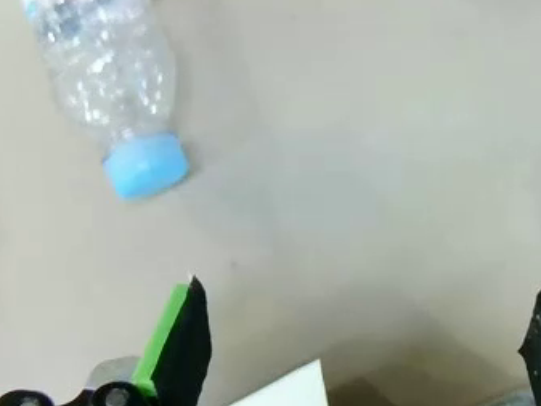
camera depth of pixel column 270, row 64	19.7 centimetres
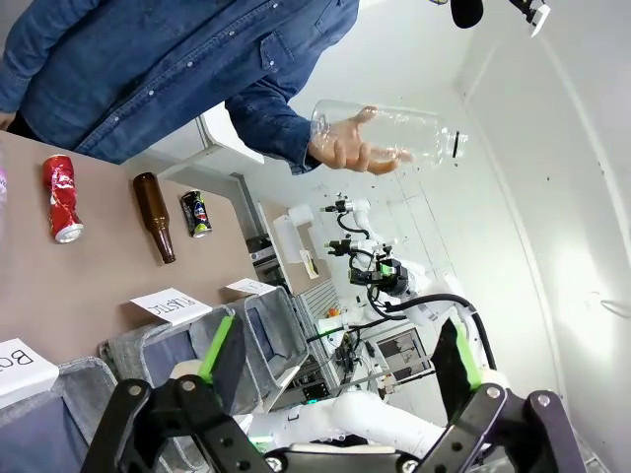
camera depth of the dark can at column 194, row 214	83.9 centimetres
